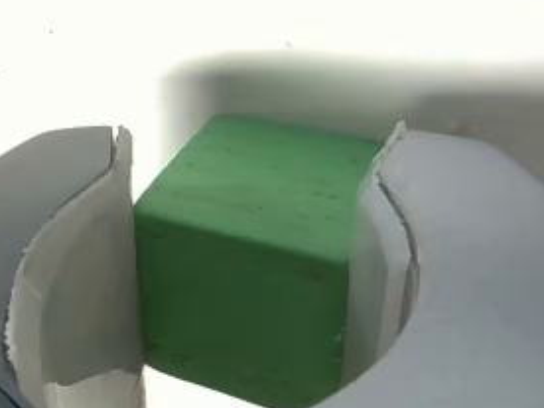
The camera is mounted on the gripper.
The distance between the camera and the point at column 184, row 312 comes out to 0.122 m.
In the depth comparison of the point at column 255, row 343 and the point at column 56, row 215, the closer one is the point at column 56, row 215.
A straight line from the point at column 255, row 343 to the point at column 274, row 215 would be 0.020 m long.
